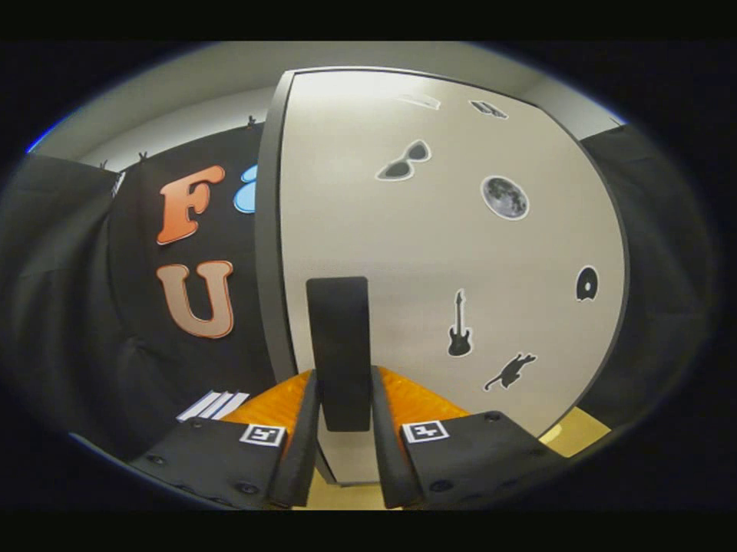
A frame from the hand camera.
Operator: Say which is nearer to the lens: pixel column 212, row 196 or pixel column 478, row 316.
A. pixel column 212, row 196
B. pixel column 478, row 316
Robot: B
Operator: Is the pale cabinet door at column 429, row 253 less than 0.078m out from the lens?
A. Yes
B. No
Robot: B
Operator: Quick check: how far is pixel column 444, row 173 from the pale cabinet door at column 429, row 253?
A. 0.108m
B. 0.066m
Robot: B
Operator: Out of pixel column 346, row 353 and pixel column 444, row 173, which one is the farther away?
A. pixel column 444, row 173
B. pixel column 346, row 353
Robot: A
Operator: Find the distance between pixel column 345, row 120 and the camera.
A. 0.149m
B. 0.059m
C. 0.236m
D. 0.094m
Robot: A
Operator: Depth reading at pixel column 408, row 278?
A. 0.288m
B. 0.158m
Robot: B
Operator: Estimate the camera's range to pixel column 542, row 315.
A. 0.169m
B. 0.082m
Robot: A
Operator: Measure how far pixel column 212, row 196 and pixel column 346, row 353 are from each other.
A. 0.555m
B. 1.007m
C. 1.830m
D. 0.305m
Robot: B
